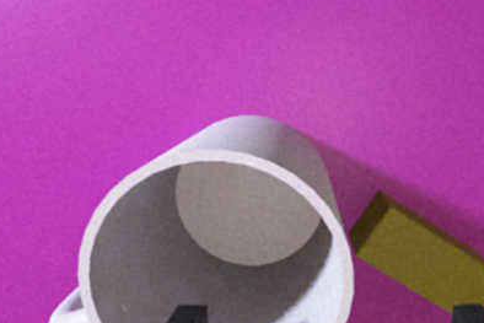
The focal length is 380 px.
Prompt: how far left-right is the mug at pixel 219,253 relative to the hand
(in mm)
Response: left: 49 millimeters

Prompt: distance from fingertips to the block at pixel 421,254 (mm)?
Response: roughly 71 millimeters

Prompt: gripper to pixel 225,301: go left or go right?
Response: left

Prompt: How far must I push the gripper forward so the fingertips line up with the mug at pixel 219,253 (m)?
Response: roughly 0.076 meters

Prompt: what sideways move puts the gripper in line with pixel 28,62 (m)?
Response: left: 0.137 meters

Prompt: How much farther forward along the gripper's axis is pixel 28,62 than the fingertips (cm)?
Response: roughly 8.1 centimeters

